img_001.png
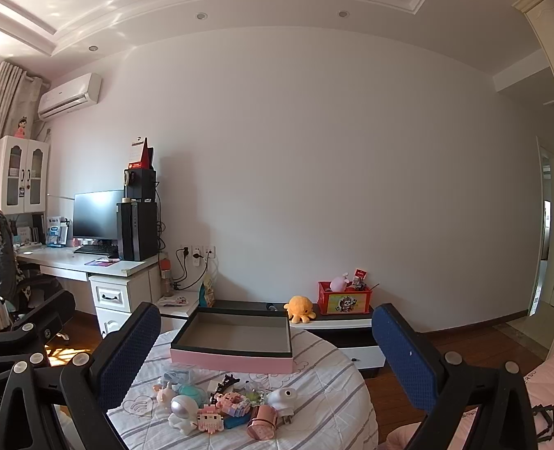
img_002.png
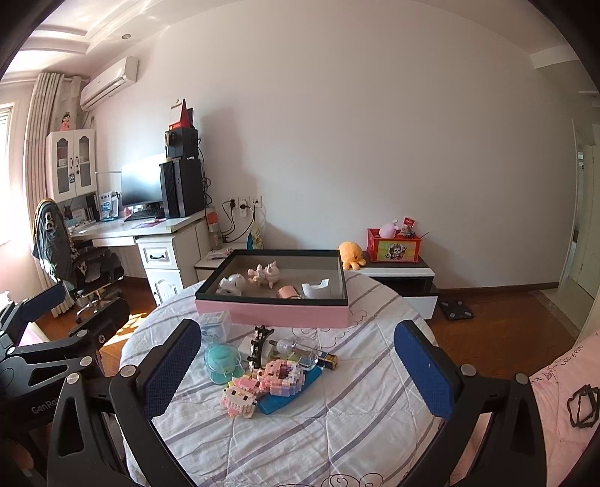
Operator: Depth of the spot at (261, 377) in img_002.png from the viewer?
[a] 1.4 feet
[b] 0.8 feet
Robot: b
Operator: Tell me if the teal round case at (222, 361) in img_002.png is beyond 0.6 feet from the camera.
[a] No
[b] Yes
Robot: b
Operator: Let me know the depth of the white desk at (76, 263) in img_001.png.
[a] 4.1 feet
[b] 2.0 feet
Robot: a
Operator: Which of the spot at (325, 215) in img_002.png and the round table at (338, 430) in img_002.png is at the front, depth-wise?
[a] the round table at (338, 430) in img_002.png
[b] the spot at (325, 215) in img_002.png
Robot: a
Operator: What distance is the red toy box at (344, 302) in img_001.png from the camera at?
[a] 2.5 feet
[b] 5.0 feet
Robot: b
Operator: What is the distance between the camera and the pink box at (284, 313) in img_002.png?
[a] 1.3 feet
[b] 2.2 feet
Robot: a
